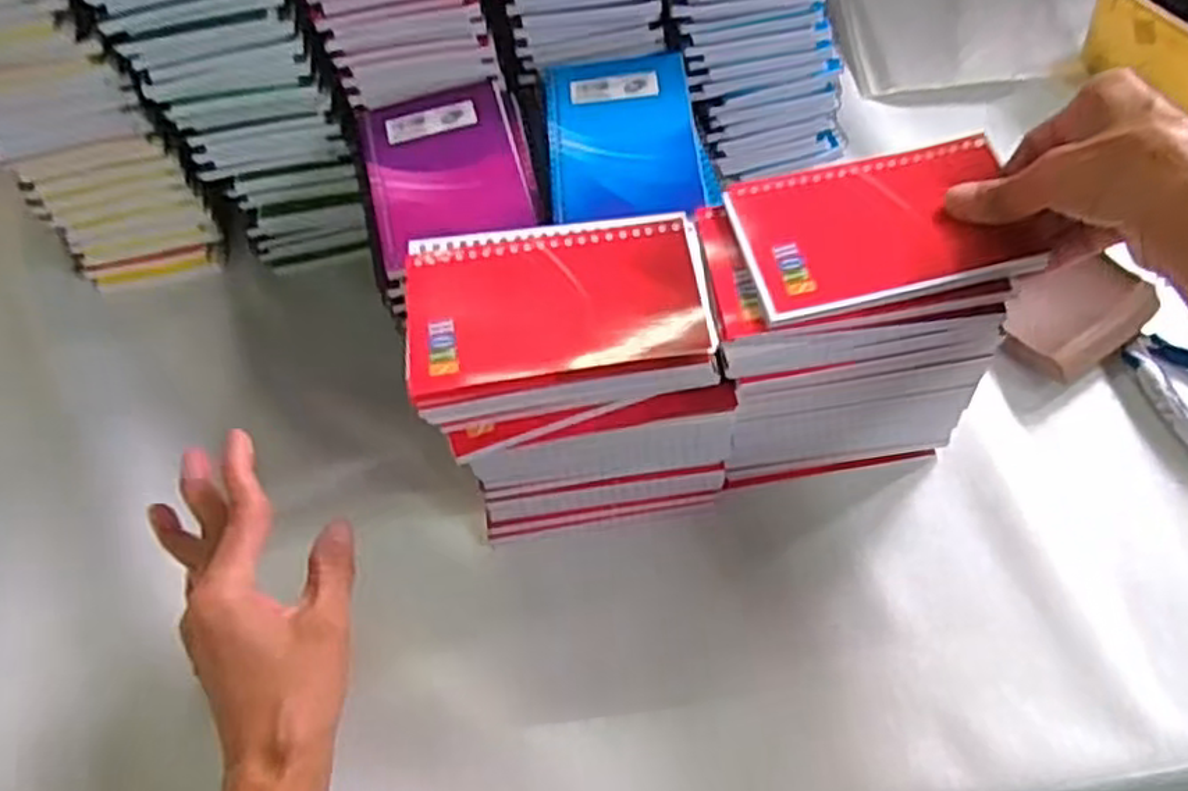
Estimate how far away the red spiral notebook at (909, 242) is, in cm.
40.1
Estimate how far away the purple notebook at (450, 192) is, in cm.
46.4
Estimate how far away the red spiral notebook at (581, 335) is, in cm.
39.3
